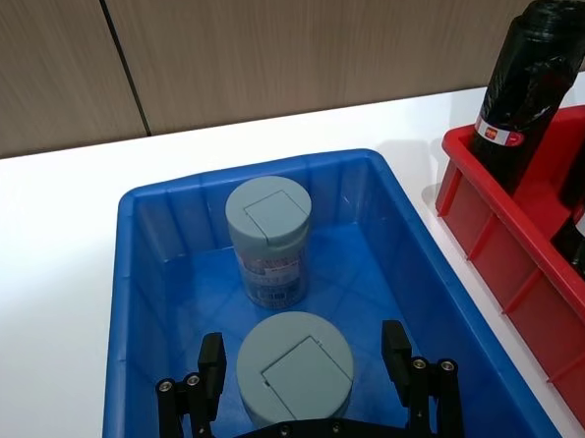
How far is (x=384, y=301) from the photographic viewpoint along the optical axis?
0.863 feet

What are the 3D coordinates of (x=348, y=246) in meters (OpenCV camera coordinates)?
(0.042, 0.021, 0.294)

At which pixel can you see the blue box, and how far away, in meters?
[136,278], 0.208 meters

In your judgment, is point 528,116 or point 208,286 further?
point 208,286

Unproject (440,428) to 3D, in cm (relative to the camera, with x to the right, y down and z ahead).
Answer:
(5.1, 7.3, 13.5)

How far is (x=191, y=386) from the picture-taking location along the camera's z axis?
151mm

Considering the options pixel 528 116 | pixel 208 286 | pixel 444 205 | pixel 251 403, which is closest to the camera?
pixel 251 403

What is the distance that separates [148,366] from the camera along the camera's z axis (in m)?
0.195

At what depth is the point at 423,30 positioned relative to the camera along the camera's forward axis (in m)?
0.399

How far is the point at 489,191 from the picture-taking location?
244mm

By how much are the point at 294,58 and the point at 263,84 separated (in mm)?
41

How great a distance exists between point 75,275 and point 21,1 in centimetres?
21.9

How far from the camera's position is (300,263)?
0.760ft

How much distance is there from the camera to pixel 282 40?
371 mm

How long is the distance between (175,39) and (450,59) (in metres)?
0.298

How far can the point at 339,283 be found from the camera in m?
0.274

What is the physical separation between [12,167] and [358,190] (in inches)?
13.32
